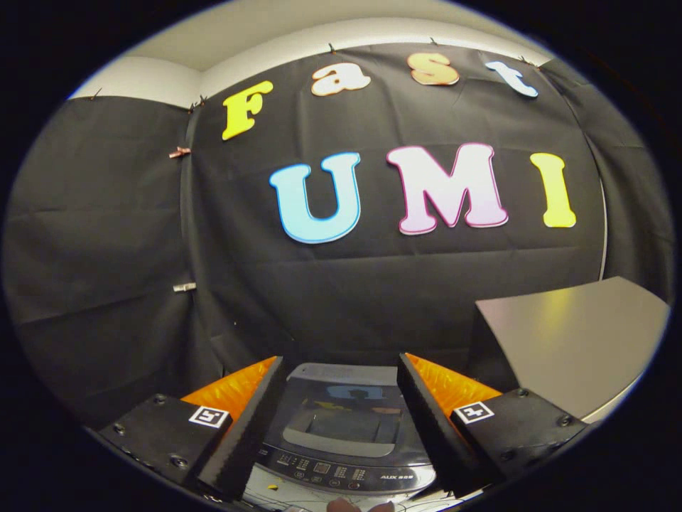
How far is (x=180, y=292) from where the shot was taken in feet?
2.730

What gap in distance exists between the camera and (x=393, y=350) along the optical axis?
0.718 meters

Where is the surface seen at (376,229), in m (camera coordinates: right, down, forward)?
(0.106, -0.093, 0.692)

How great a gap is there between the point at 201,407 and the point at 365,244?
0.667 m

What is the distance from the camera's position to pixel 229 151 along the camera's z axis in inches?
32.30

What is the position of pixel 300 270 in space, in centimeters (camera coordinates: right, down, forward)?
(-13.6, 5.6, 77.7)

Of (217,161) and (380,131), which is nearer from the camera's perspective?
(380,131)

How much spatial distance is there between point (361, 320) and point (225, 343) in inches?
26.14

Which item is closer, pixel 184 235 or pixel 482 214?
pixel 482 214

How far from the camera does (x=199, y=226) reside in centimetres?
89.5

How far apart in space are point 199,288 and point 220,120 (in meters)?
0.922

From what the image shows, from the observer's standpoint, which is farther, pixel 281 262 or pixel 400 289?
pixel 281 262

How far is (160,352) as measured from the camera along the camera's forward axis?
26.86 inches

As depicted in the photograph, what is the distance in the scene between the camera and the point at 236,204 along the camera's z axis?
2.714 feet

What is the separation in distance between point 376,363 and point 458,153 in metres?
0.852

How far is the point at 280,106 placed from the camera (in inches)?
28.94

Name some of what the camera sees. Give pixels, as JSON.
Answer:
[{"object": "washing machine", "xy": [343, 434]}]

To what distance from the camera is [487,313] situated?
0.276 meters
